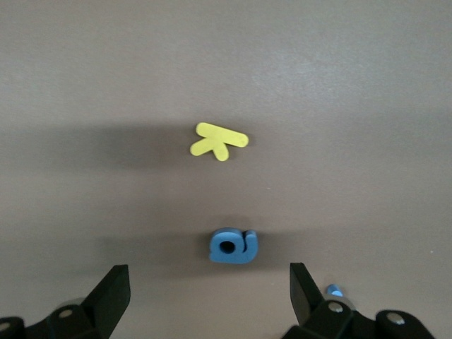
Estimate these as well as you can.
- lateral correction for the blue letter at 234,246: right
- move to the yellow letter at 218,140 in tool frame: right: 0.5 centimeters, up: 7.7 centimeters, forward: 2.0 centimeters
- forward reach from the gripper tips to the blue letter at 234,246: 3.2 centimeters
